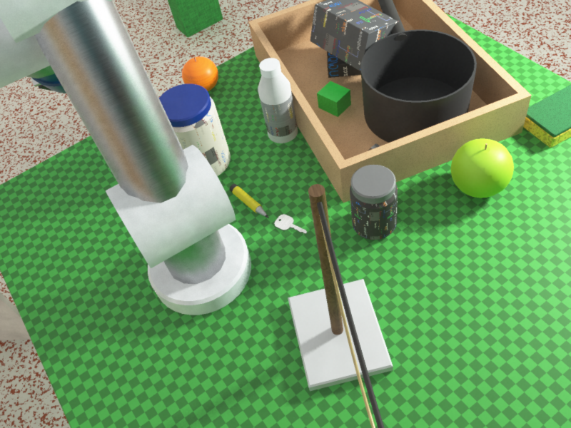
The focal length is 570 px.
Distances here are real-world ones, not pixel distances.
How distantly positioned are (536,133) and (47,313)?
0.759 m

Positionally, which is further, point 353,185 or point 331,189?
point 331,189

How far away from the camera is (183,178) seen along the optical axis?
641mm

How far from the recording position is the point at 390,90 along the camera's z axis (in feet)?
3.176

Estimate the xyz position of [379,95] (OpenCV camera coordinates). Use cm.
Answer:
(13.7, -17.3, 83.7)

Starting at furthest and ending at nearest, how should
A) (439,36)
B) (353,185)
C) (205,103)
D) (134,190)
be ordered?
(439,36) → (205,103) → (353,185) → (134,190)

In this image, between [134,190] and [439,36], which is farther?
[439,36]

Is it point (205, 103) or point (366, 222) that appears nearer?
point (366, 222)

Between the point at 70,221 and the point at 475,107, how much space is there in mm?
668

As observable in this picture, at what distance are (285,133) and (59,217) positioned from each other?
0.383 meters

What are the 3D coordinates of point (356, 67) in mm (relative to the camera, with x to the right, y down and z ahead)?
(116, -239, 934)

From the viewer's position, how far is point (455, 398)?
65.2 centimetres

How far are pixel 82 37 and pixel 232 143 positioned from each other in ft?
1.460

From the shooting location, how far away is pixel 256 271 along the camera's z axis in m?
0.793

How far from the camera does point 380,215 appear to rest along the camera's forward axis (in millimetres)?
749

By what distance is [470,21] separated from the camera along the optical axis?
2.168 meters

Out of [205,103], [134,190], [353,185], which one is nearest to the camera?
[134,190]

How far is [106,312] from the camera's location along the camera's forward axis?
0.787m

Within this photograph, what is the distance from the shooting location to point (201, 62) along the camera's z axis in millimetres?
1003

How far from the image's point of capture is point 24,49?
1.768 feet

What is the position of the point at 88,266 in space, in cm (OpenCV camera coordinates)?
(-28.8, 7.7, 83.9)

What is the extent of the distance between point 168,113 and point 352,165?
0.888ft

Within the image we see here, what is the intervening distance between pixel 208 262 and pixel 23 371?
1063mm
